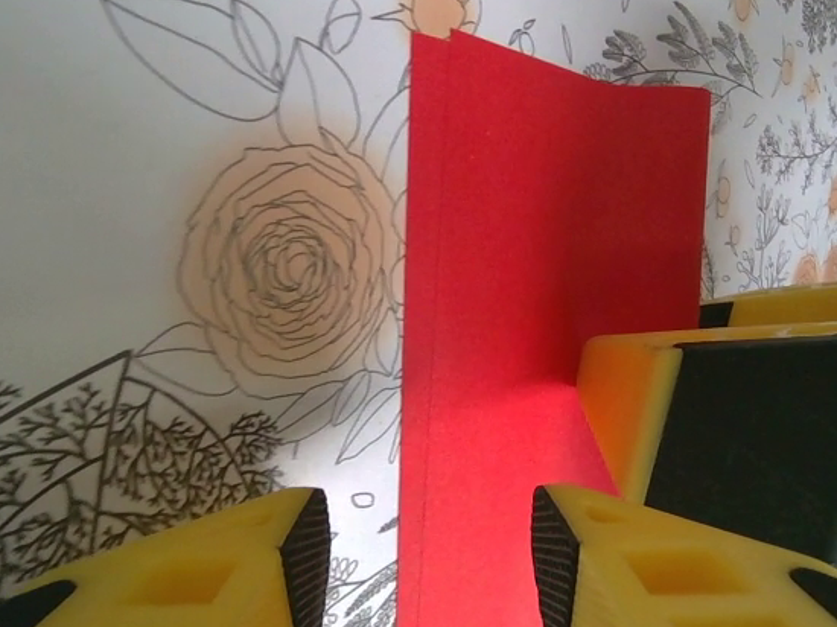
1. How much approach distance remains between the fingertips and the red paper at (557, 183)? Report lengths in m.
That'd be 0.065 meters.
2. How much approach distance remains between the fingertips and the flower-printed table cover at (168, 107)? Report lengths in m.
That'd be 0.014 meters.
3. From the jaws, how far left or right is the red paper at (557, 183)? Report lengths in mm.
Probably 30 millimeters right.
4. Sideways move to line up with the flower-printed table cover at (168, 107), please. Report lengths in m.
Roughly 0.036 meters left for the flower-printed table cover at (168, 107).
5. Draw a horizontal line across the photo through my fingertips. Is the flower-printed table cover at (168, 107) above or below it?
In the photo, the flower-printed table cover at (168, 107) is above the fingertips.
